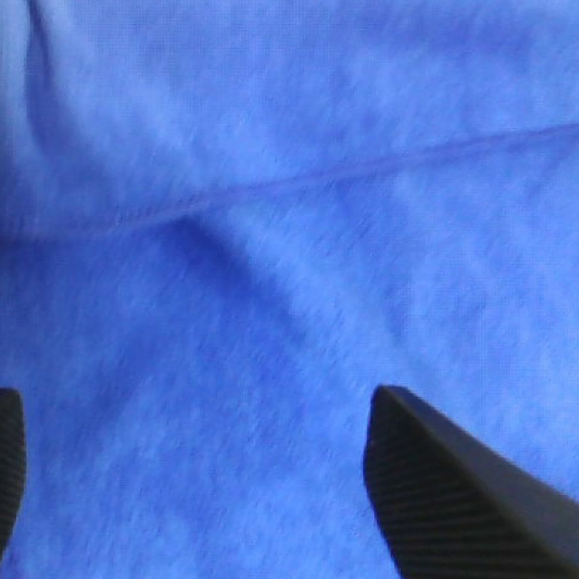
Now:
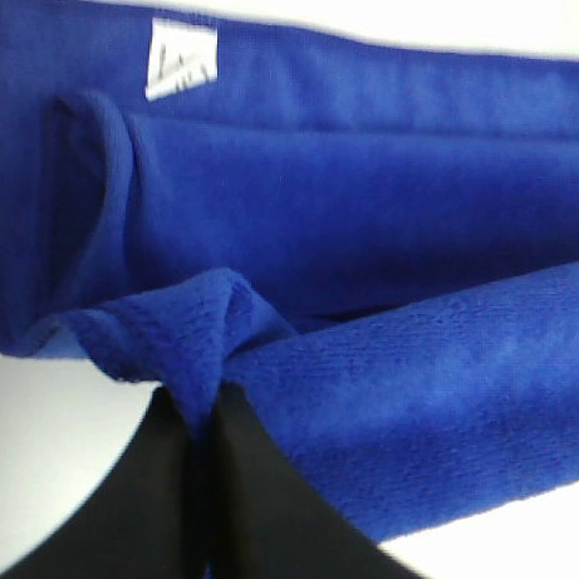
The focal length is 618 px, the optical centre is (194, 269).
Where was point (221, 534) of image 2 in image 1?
on the gripper
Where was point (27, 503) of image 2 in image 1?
out of view
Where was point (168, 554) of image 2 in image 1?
on the gripper
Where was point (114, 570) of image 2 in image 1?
on the gripper
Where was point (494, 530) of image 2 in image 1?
out of view
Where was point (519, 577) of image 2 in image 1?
out of view
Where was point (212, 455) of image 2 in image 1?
on the gripper
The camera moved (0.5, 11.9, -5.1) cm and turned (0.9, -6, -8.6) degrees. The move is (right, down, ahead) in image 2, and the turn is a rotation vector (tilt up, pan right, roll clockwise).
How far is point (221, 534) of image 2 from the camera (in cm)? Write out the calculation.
Same point in image 1: it moves with the camera, so can't triangulate
Estimated depth ≈ 9.0 cm
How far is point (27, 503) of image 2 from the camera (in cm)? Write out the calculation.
Same point in image 1: out of view, so can't triangulate
Estimated depth ≈ 20.3 cm
